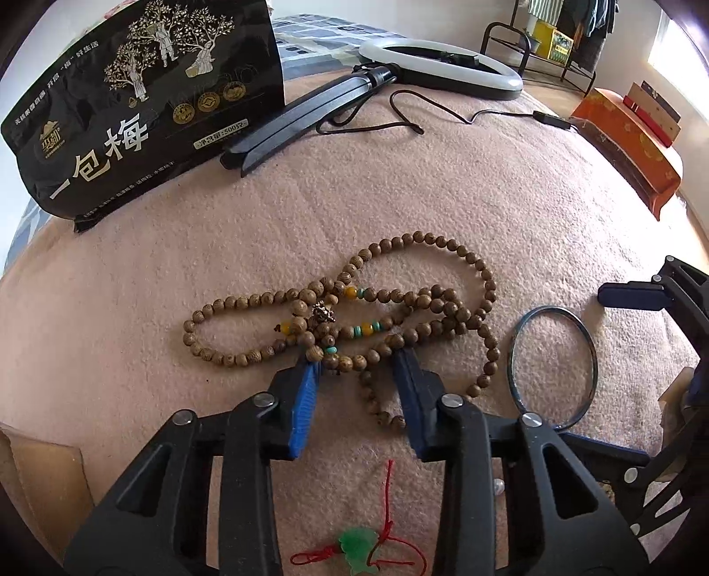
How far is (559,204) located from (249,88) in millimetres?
255

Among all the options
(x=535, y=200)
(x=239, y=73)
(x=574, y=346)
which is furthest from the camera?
(x=535, y=200)

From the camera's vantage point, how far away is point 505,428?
66 mm

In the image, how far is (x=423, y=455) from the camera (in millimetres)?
63

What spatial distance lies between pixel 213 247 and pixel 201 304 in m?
0.036

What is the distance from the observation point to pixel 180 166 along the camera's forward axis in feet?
0.571

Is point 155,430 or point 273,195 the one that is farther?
point 273,195

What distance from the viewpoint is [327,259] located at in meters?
0.142

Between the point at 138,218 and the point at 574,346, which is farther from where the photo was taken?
the point at 138,218

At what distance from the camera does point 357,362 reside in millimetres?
111

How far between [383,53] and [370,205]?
10.36 inches

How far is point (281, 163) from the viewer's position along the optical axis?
17.8 centimetres

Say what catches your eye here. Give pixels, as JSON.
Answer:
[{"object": "glossy black bag", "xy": [146, 102]}, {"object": "green jade-like pendant", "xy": [359, 545]}, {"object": "white ring light", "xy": [438, 66]}]

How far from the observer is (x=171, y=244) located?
14.6 cm

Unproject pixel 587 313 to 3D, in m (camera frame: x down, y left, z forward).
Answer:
(0.022, -0.148, 0.126)

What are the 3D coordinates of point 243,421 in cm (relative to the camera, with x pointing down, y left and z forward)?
(4.1, 3.2, 6.6)

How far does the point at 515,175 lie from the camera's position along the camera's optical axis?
183 millimetres

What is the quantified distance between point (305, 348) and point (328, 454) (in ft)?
0.155
